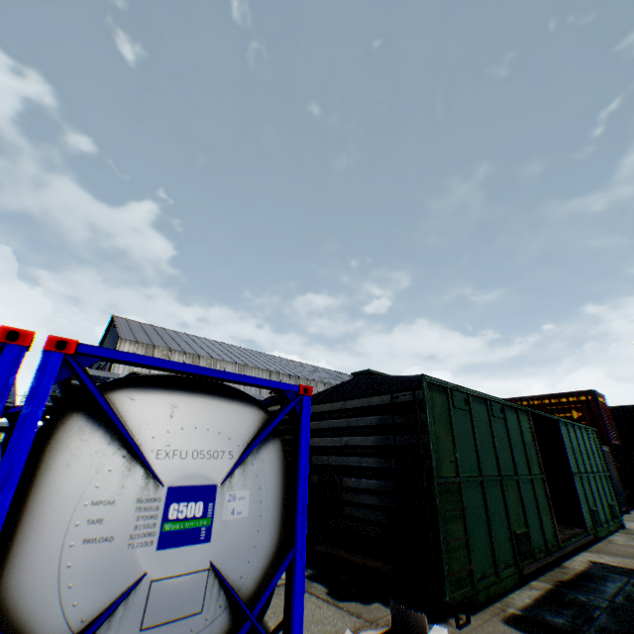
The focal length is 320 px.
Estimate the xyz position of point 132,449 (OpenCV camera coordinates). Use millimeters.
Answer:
(-1695, 1213, 2908)

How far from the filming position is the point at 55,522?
8.25ft

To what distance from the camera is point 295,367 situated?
1890 inches

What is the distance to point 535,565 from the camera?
20.3ft

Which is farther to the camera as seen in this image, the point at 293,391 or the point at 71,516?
the point at 293,391

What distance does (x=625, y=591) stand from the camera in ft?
19.1

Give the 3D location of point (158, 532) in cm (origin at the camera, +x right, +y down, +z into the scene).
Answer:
(-142, 192, 283)

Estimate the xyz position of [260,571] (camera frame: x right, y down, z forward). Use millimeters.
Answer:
(-617, 2752, 3434)

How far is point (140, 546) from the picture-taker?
2719 mm

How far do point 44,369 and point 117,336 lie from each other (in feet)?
116

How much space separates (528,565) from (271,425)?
20.0 feet

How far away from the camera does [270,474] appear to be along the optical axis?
3.84 metres

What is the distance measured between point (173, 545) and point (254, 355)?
42.9 metres

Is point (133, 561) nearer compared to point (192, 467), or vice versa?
point (133, 561)

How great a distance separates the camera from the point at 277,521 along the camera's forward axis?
3.76m

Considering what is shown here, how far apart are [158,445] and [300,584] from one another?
2.27 meters

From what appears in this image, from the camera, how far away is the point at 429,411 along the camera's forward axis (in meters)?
5.41

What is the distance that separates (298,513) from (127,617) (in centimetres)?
179

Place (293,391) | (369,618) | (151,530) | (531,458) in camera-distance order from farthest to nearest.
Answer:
(531,458) > (369,618) > (293,391) > (151,530)

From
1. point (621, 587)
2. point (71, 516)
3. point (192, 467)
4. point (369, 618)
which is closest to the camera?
point (71, 516)

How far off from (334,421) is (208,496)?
410 centimetres

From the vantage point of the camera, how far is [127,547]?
2.67m

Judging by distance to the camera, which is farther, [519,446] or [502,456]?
[519,446]
